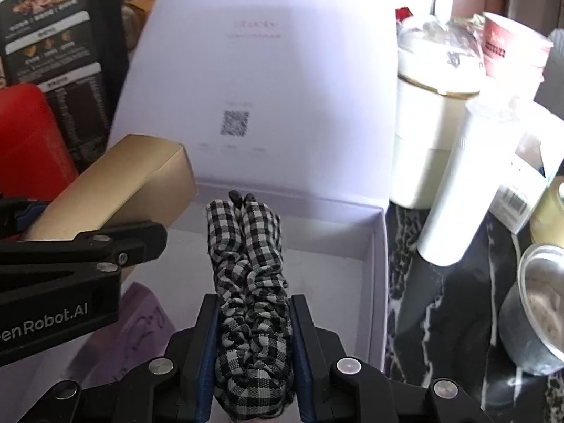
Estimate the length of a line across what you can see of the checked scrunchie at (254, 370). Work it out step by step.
Actual span ≈ 2.3 cm
Edge pixels: (220, 307), (286, 304)
Span in the image = √((286 − 220)² + (307 − 304)²) = 66 px
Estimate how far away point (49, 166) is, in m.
0.194
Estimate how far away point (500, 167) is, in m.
0.163
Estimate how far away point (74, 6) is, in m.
0.196
